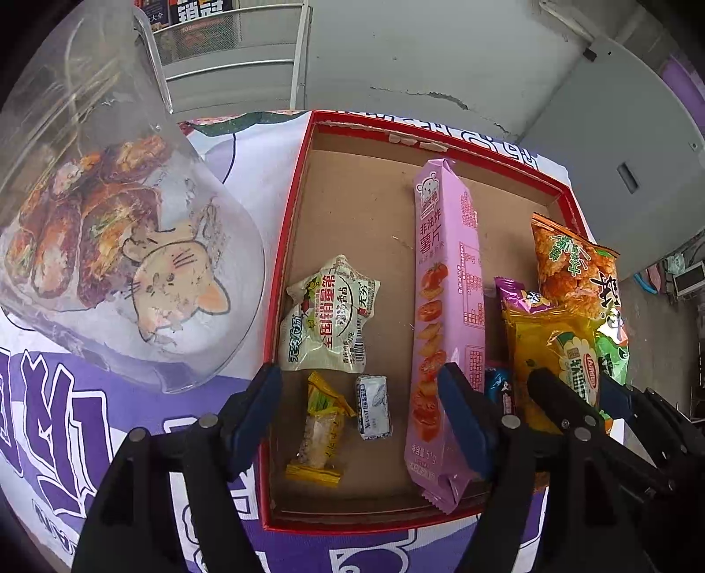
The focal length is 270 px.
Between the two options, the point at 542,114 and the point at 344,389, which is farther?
the point at 542,114

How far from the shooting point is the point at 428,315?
162mm

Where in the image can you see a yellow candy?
(320, 437)

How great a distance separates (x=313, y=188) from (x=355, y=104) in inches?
30.85

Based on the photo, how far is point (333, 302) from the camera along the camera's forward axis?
0.476 ft

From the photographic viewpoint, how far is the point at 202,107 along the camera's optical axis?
1.387 ft

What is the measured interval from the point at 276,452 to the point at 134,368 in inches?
4.68

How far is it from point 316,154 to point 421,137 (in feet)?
0.308

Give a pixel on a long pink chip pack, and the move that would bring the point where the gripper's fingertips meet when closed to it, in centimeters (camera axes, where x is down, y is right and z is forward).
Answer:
(445,318), offset (-2.2, 4.8, 1.5)

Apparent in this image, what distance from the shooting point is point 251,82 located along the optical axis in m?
0.390

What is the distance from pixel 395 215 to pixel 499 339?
0.426 ft

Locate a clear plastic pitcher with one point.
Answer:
(110,229)

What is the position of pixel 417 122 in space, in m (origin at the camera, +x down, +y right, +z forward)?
(-0.199, 0.066, 0.260)

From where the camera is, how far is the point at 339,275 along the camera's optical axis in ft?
0.501

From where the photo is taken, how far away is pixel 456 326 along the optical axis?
0.143 metres

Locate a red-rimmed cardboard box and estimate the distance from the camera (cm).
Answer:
[287,247], 14.8 cm

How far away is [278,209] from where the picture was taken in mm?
192

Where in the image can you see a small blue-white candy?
(373,408)

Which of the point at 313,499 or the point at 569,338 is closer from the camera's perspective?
the point at 569,338

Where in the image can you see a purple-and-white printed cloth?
(66,423)

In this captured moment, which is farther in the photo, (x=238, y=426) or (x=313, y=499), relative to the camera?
(x=313, y=499)

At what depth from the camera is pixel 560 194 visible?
231 millimetres

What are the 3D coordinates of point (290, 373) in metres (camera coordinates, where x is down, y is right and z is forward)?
(0.049, -0.043, 0.159)
